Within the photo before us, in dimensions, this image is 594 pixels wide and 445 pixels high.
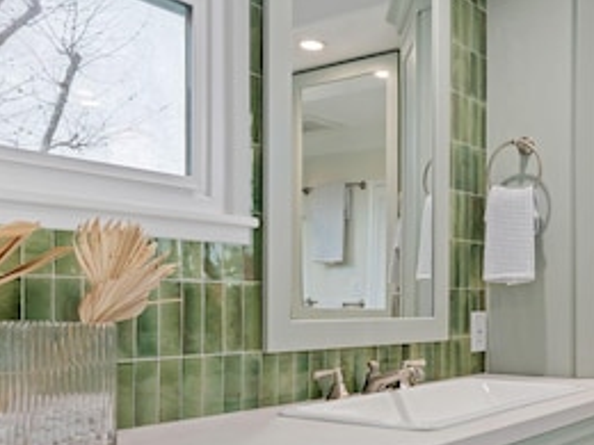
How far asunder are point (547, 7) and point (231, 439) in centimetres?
179

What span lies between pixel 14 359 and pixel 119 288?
0.23 metres

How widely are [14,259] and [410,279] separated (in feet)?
3.67

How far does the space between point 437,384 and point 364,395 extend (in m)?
0.38

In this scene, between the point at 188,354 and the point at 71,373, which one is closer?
the point at 71,373

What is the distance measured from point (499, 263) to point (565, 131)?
49 cm

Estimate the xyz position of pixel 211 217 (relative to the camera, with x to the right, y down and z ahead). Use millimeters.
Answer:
(-170, -5, 1667)

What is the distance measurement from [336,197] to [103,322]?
871 millimetres

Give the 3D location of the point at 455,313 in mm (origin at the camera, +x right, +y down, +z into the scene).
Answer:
(514, 296, 2337)

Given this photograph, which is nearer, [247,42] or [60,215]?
[60,215]

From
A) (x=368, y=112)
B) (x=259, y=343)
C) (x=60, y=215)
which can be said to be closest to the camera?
(x=60, y=215)

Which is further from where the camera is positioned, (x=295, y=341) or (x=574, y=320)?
(x=574, y=320)

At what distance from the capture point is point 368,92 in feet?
6.95

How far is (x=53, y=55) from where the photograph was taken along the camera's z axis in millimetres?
1546

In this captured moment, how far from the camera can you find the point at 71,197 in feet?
4.82

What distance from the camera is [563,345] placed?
2.24m

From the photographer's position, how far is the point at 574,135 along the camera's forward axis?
2311 mm

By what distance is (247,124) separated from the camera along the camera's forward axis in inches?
69.7

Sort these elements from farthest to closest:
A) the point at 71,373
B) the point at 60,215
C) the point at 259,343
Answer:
the point at 259,343, the point at 60,215, the point at 71,373

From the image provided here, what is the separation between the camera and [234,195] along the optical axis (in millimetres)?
1737

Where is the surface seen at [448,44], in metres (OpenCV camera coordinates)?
(0.49, -0.57, 2.39)

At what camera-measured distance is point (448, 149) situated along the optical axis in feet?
7.66

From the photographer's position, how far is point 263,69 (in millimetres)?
1828
